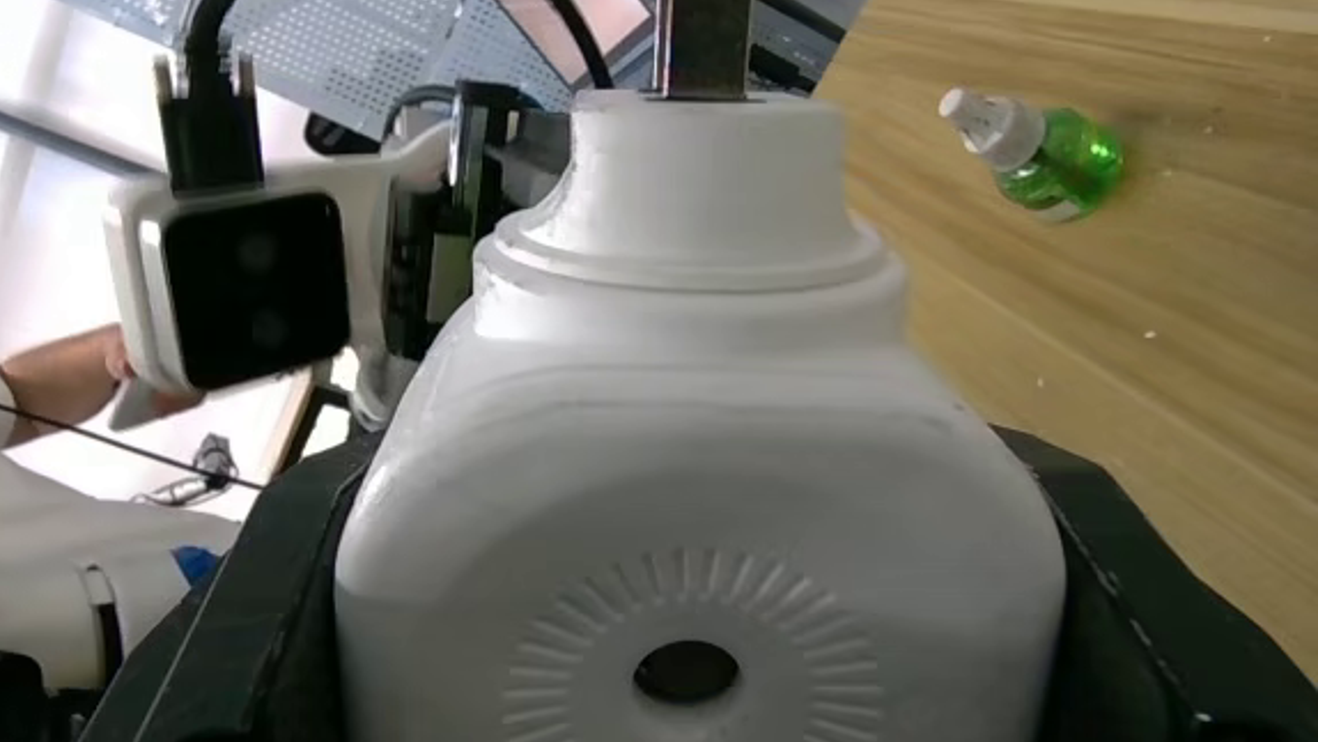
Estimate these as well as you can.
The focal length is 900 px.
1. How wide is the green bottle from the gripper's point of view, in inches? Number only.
1.6
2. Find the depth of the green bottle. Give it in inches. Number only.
15.9
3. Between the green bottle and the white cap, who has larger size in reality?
green bottle
